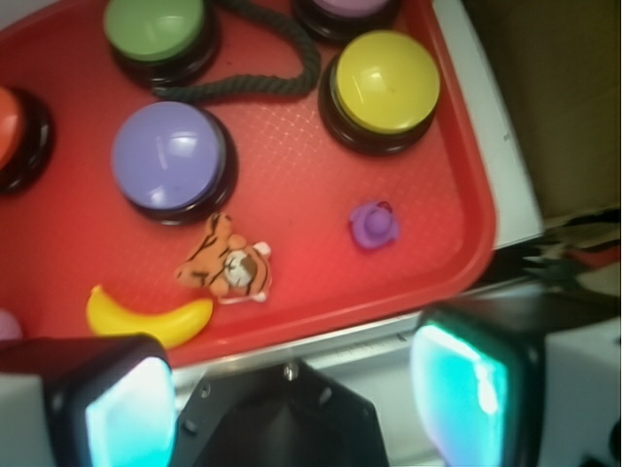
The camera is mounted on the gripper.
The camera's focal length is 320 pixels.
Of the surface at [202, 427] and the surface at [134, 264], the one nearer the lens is the surface at [202, 427].
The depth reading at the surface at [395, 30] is 10 in.
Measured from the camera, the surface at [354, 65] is 9 in away.
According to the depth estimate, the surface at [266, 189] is 10 in from the camera.
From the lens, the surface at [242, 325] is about 10 in away.
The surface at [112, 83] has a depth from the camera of 10 in.
